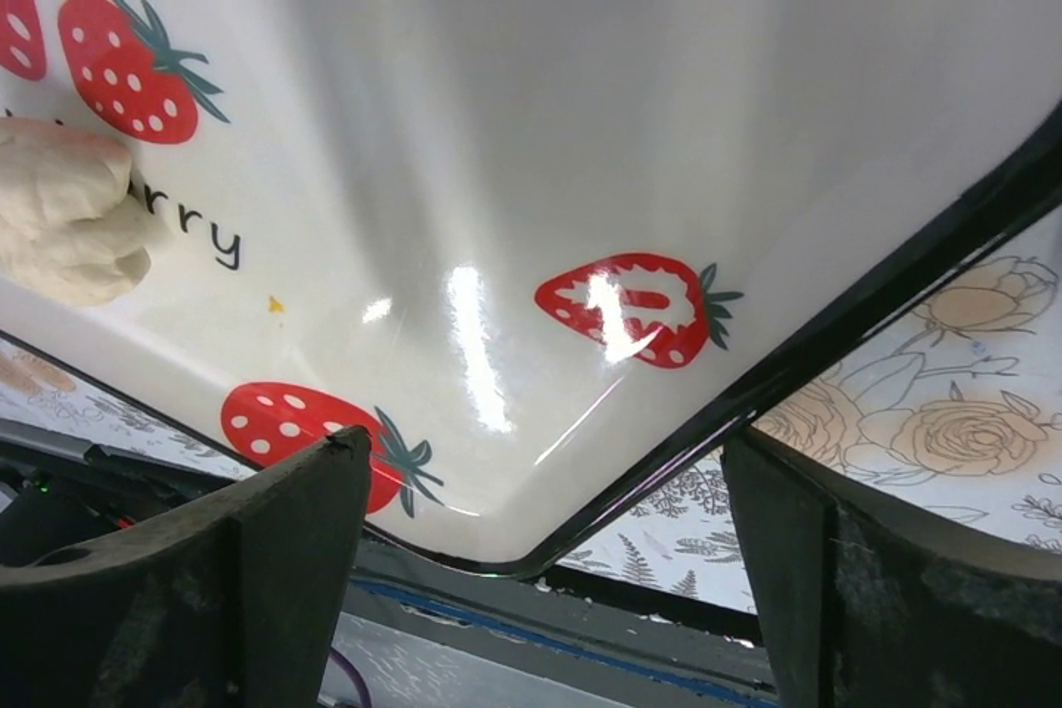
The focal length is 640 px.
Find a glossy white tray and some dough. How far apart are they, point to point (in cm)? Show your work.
Glossy white tray: pixel (519, 207), depth ≈ 12.9 cm
Dough: pixel (34, 173), depth ≈ 13.7 cm
Offset across the image ≈ 10.6 cm
Depth offset = 13.7 - 12.9 = 0.8 cm
Straight-line distance = sqrt(offset across the image^2 + depth offset^2) = sqrt(10.6^2 + 0.8^2) = 10.6 cm
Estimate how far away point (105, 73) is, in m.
0.14
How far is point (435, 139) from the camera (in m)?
0.12
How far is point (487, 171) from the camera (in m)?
0.12
